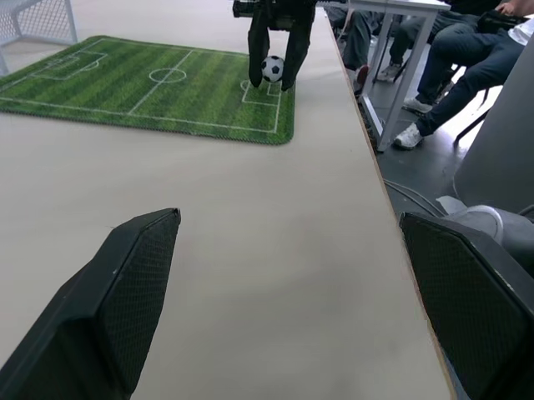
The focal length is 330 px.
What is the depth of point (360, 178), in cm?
20.0
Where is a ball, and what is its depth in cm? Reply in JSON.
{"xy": [273, 64], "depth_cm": 28.1}
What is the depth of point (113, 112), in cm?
23.1
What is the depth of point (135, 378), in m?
0.069
